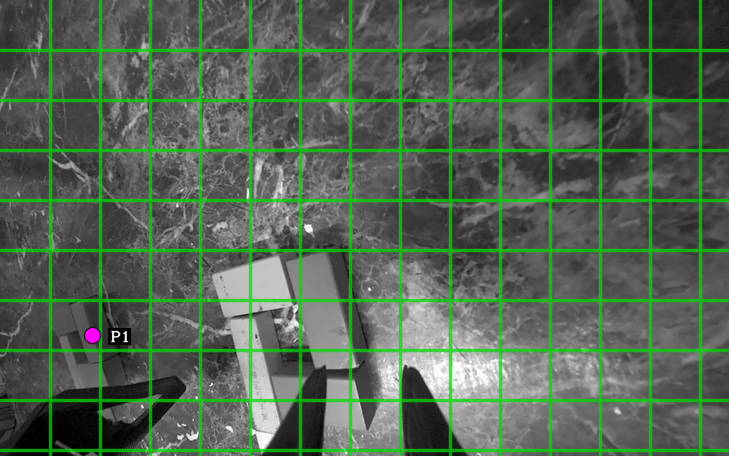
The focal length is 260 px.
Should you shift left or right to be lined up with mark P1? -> left
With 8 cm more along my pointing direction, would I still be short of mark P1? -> Yes
